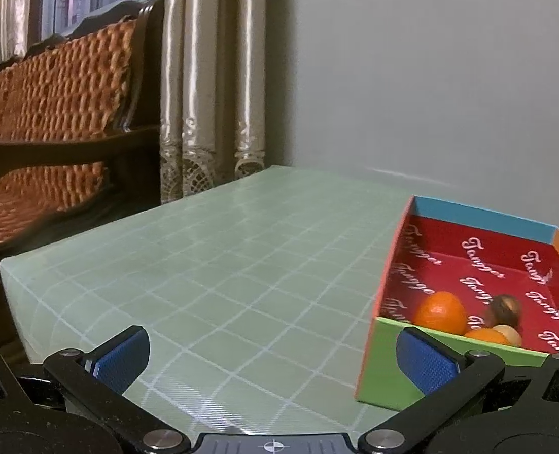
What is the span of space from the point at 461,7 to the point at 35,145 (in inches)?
30.34

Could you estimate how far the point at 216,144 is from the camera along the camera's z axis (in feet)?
2.424

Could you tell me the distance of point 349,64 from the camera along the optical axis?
26.30 inches

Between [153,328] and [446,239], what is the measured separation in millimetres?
297

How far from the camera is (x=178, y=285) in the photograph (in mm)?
298

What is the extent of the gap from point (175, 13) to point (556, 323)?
30.33 inches

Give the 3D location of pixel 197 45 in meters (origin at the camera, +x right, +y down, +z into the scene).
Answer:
(-0.153, -0.344, 0.646)

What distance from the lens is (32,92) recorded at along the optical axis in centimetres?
107.0

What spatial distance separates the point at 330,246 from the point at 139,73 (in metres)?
0.643

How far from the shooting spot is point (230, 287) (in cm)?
30.2

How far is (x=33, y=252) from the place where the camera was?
334mm

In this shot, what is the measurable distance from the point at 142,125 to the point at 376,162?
0.508m

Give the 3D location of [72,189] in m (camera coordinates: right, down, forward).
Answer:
(-0.528, -0.099, 0.864)

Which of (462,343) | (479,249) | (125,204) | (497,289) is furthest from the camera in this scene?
(125,204)

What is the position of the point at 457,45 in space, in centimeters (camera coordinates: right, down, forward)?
(30.8, -31.4, 54.8)

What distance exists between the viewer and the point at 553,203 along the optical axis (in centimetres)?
52.4

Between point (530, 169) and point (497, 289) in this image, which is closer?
point (497, 289)

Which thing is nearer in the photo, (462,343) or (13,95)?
(462,343)

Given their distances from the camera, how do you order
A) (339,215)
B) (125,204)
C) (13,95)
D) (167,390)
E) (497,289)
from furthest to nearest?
(13,95) > (125,204) > (339,215) > (497,289) > (167,390)

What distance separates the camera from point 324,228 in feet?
1.432

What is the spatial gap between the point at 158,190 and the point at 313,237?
52.4 cm

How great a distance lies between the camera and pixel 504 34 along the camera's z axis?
495 millimetres
